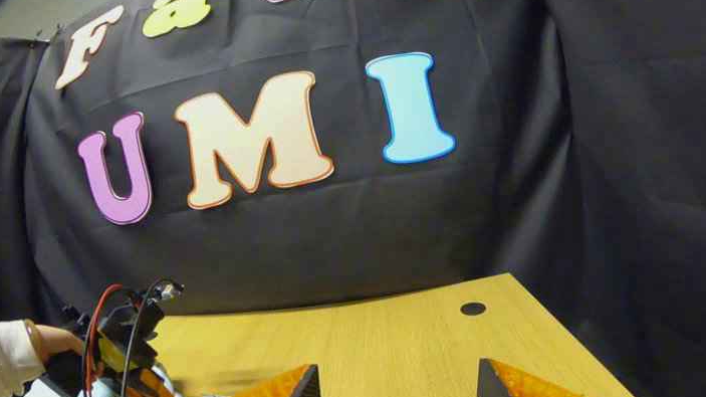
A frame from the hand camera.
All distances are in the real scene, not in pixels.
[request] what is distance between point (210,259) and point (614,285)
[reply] approximately 109.5 centimetres
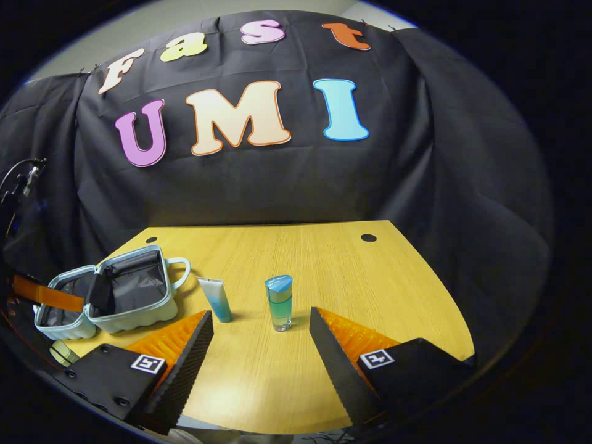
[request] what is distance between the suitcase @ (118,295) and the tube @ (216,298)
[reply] approximately 34.0 centimetres
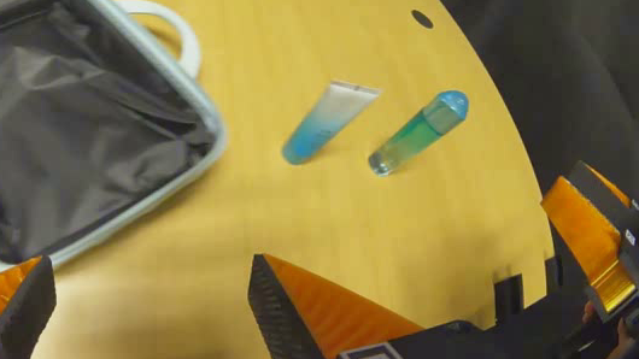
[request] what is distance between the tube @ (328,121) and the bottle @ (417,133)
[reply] approximately 11.1 centimetres
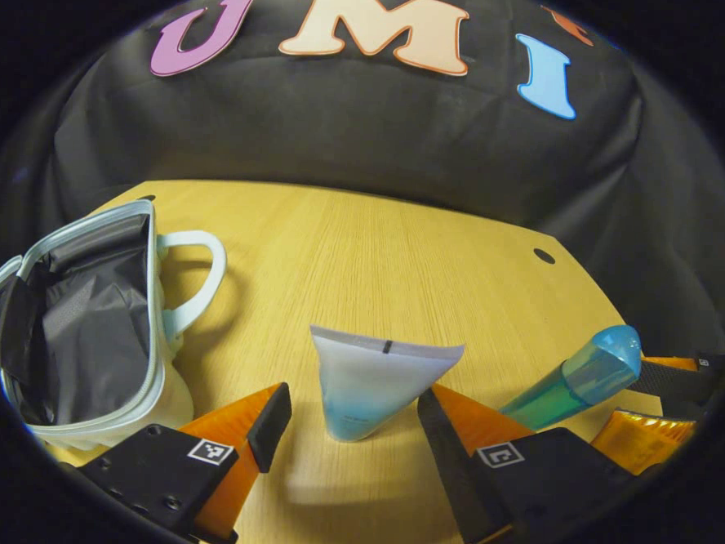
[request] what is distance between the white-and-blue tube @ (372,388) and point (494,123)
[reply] approximately 51.5 centimetres
